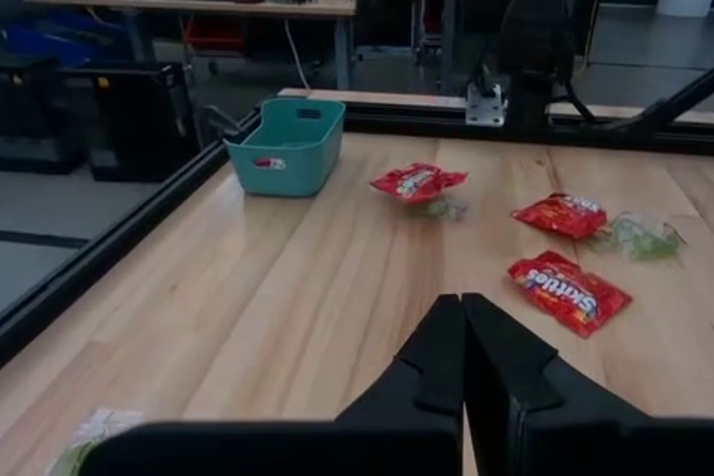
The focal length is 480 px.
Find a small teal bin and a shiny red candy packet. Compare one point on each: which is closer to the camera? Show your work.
Small teal bin: at (283, 158), depth: about 47.1 cm
Shiny red candy packet: at (565, 290), depth: about 36.6 cm
Compare the depths: 36.6 < 47.1
Answer: shiny red candy packet
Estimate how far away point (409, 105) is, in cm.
70.7
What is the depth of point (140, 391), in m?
0.293
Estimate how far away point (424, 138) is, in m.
0.647
